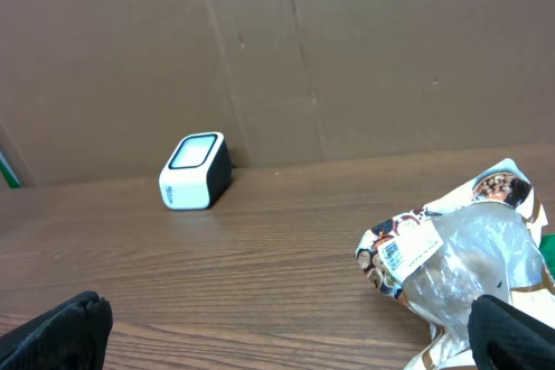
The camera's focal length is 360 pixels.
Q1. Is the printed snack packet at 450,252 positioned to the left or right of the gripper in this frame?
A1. right

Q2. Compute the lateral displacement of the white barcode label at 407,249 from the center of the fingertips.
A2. right: 84 mm

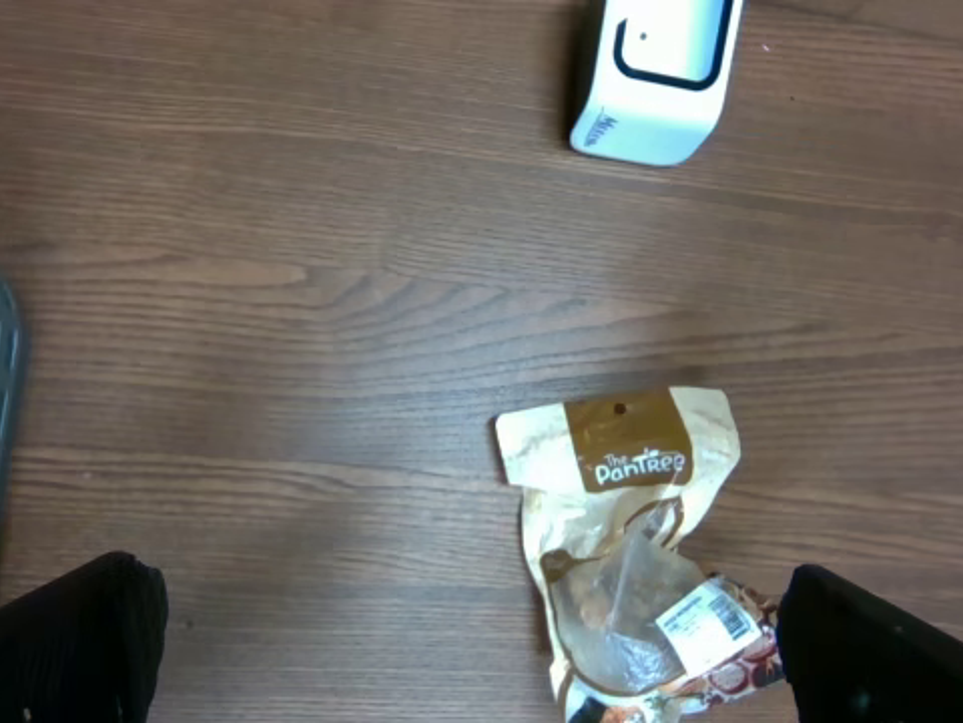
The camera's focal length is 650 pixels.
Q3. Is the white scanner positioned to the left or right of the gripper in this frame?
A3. right

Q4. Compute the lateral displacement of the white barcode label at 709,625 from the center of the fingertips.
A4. right: 139 mm

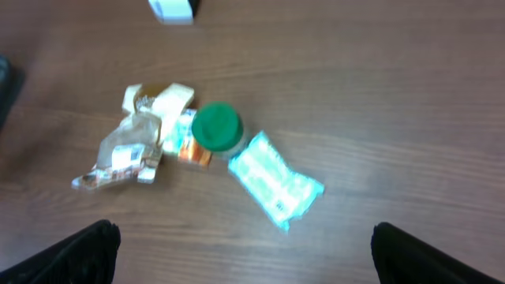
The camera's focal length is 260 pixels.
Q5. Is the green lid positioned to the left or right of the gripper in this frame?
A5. left

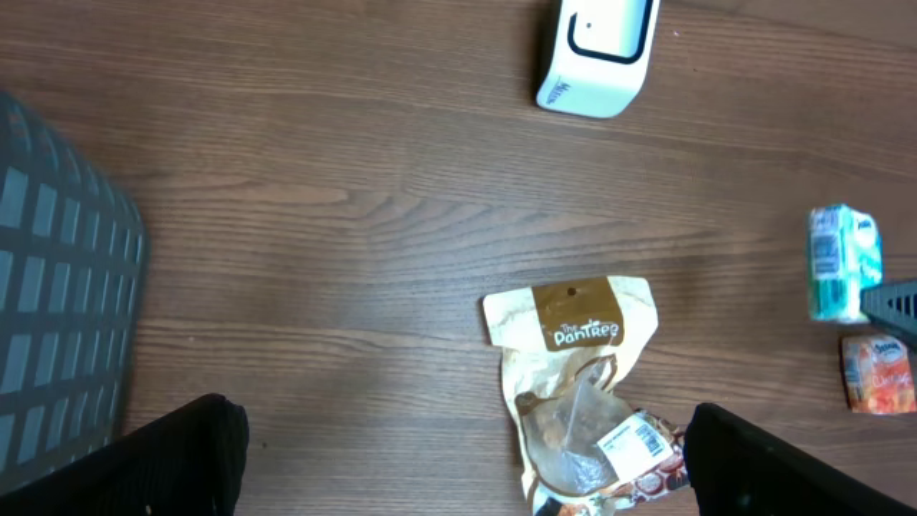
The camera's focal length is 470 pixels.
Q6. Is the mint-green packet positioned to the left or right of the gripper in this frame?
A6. right

